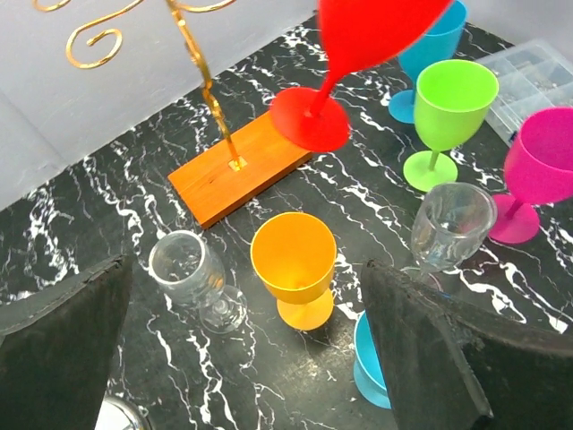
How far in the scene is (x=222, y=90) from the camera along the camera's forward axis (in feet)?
2.454

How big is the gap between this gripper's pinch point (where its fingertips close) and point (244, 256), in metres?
0.420

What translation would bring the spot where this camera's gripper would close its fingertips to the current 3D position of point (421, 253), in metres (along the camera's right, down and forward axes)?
(0.144, 0.017, 0.233)

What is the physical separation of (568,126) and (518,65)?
247 mm

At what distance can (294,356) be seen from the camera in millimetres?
488

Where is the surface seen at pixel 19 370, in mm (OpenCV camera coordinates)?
(-54, 32, 73)

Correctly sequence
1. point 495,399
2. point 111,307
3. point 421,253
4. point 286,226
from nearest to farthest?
1. point 495,399
2. point 111,307
3. point 421,253
4. point 286,226

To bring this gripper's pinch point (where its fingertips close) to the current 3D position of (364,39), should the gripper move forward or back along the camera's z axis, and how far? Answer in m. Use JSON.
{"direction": "forward", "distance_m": 0.107}

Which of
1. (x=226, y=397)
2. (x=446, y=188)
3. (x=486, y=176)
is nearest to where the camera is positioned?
(x=446, y=188)

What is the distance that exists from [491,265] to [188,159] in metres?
0.489

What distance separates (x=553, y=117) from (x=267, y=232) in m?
0.322

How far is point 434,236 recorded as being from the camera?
13.23 inches

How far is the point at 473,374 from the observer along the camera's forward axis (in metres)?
0.079

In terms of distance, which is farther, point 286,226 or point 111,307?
point 286,226

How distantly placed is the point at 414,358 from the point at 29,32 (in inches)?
26.05

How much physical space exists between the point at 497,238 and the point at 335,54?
0.381 metres

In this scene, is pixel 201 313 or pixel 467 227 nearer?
pixel 467 227

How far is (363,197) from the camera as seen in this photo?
591 mm

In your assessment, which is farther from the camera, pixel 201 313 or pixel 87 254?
pixel 87 254

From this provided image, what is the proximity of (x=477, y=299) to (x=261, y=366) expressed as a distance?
281 millimetres

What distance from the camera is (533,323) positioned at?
1.567 feet

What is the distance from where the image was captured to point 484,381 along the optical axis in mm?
75

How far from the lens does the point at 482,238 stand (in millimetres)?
330

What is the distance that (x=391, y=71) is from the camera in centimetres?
71.3

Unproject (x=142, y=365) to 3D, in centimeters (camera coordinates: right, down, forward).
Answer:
(-19.3, 20.2, 50.2)

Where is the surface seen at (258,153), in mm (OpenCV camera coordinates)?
(-47, -100, 631)

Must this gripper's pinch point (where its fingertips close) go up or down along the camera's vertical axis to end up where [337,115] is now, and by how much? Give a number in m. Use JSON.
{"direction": "up", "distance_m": 0.107}
